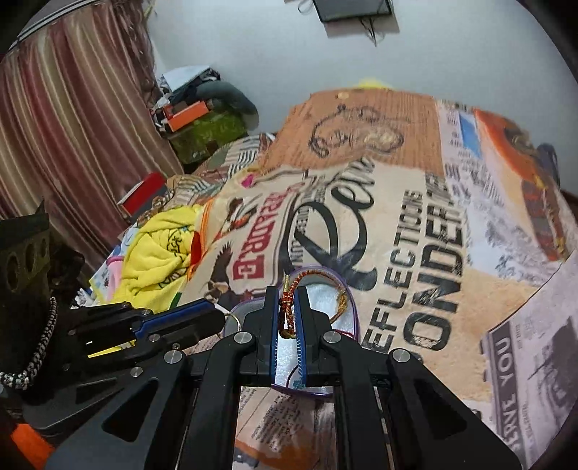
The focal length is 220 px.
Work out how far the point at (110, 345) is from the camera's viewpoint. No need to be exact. Close to 11 cm.
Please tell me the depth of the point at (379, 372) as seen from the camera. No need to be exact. 6 cm from the camera.
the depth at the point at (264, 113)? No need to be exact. I'd say 149 cm.
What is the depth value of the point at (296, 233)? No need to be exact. The camera is 24 cm from the point at (296, 233).
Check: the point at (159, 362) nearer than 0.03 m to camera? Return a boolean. false
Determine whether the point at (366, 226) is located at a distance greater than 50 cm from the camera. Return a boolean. false
